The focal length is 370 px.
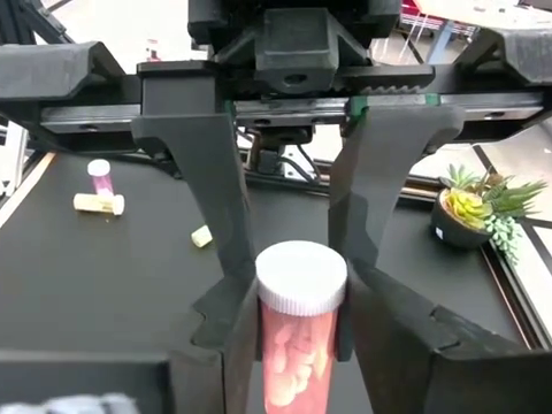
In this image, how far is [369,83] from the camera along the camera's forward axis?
12.6cm

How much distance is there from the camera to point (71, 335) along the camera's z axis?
0.389m

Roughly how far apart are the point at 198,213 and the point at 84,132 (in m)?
0.426

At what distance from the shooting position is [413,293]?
8.0 cm

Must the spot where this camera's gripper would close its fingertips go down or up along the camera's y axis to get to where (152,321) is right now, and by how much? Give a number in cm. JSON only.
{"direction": "down", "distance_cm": 11.1}

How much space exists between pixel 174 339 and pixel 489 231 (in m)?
0.584

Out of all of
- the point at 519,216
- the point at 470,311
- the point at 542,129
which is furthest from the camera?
the point at 542,129

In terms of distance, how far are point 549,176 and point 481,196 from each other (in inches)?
98.25

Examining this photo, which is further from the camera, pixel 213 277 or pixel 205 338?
pixel 213 277

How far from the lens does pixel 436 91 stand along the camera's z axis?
0.127 meters

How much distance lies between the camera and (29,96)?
4.16 inches

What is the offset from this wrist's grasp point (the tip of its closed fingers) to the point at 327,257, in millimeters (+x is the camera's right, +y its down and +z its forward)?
(9, -4, 5)

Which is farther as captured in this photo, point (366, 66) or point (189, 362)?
point (366, 66)

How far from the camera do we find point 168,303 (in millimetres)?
437

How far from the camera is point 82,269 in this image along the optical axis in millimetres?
449

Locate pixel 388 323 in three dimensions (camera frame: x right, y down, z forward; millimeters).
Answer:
(22, 23, 74)

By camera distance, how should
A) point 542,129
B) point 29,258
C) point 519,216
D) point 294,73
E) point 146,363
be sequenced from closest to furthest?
point 146,363 < point 294,73 < point 29,258 < point 519,216 < point 542,129

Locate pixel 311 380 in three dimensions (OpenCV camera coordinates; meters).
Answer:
(0.011, 0.056, 0.120)

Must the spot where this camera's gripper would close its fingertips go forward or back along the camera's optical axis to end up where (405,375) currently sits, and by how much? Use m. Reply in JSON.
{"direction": "back", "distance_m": 0.041}

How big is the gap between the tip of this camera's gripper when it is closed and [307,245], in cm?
1.2

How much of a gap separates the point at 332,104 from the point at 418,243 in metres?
0.510

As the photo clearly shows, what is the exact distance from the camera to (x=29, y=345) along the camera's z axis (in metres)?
0.373

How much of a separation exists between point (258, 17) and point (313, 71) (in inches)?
0.95

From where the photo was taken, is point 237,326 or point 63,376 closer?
point 63,376

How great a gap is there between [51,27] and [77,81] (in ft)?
1.543

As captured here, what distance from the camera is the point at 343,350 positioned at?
12.4 cm

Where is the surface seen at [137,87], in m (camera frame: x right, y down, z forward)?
(-0.045, -0.039, 0.120)
